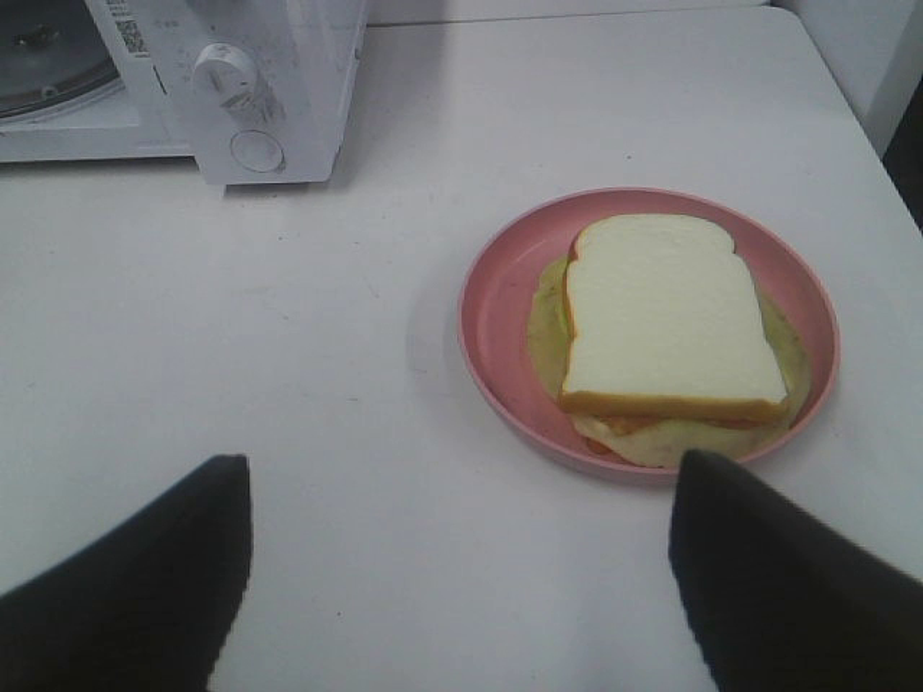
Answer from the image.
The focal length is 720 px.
Q1. Would the sandwich located at (667, 326) remain out ahead of the end effector after it moves 200 millimetres forward?
A1. Yes

Q2. Would the tool's pointing direction hit within 40 millimetres of the round pink plate located at (498, 309)?
A2. No

Q3. How far away along the pointing direction is the round pink plate located at (498, 309) from the gripper fingertips?
A3. About 322 millimetres

Q4. do i go right to grab the sandwich located at (667, 326)?
A4. Yes

